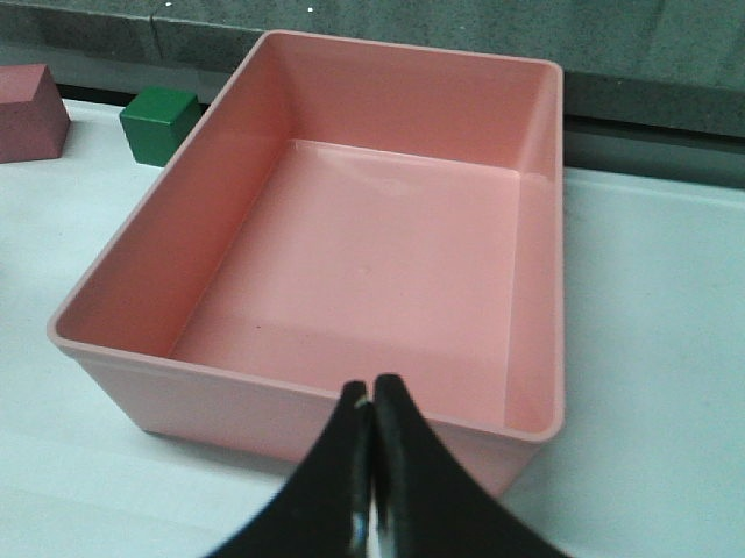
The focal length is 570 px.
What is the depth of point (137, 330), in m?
0.339
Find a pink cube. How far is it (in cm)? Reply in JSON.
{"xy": [35, 121], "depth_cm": 48.6}
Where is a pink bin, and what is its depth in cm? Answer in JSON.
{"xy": [353, 221], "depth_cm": 46.5}
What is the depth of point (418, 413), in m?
0.097
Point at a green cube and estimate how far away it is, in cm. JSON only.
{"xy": [161, 115], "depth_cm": 48.0}
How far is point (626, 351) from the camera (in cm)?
38.9
